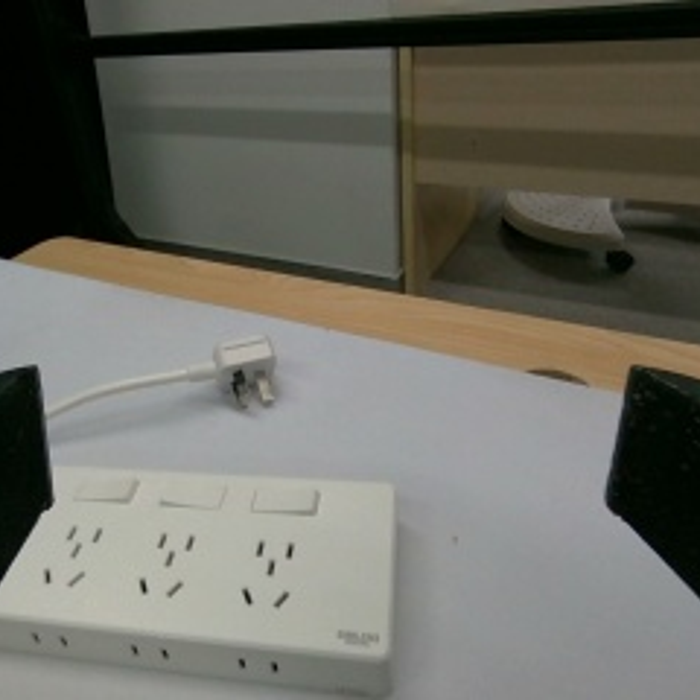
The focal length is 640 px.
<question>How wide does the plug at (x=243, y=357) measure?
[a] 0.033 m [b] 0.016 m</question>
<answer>[a] 0.033 m</answer>
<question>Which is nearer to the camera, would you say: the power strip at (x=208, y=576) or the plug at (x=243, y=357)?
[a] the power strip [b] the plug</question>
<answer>[a] the power strip</answer>
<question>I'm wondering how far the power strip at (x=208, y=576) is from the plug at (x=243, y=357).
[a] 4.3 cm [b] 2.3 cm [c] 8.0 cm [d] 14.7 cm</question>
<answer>[d] 14.7 cm</answer>
